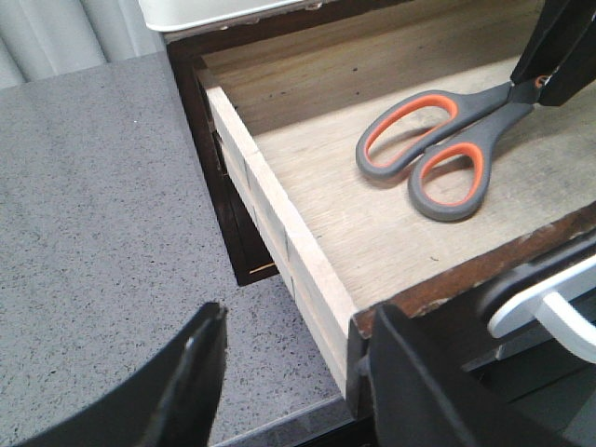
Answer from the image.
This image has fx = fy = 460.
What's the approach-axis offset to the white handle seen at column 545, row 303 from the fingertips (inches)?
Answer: Approximately 1.8 in
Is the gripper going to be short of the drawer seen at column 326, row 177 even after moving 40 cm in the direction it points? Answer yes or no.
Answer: No
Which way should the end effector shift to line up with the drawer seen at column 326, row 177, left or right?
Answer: Right
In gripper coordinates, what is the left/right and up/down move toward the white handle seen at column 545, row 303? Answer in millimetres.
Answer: Right: 91 mm, down: 21 mm
